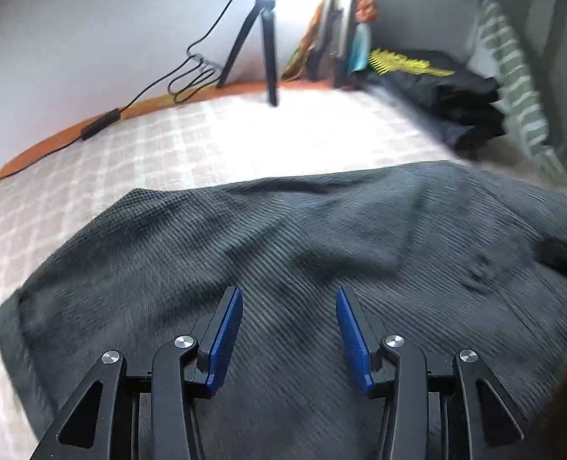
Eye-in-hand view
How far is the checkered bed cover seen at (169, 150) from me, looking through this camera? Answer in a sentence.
Along the camera's viewing axis, the checkered bed cover seen at (169, 150) is 24.3 cm out.

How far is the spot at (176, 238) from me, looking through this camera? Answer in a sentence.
Along the camera's viewing axis, the spot at (176, 238) is 14.6 cm out.

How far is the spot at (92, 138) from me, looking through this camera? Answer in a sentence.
Along the camera's viewing axis, the spot at (92, 138) is 26.1 cm out.

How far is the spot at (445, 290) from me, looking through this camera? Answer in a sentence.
Along the camera's viewing axis, the spot at (445, 290) is 12.1 cm out.

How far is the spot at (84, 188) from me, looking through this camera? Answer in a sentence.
Along the camera's viewing axis, the spot at (84, 188) is 20.2 cm out.

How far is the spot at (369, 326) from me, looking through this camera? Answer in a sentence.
Along the camera's viewing axis, the spot at (369, 326) is 8.4 cm out.

